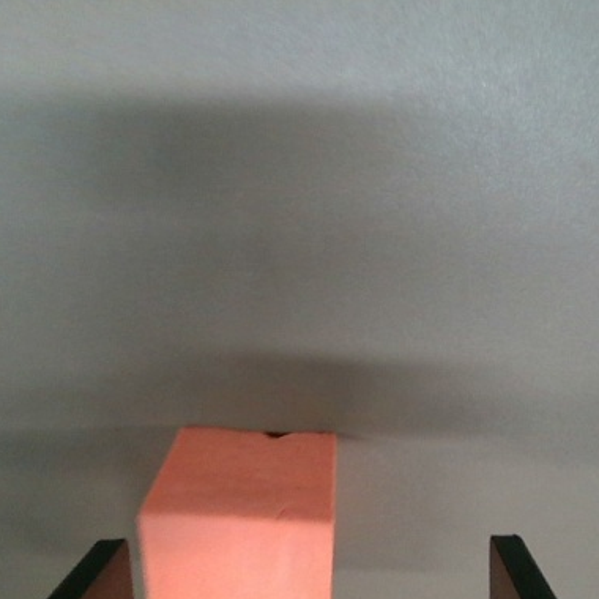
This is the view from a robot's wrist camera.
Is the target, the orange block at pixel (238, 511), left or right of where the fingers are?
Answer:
left
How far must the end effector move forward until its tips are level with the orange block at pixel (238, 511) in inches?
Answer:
1.3 in
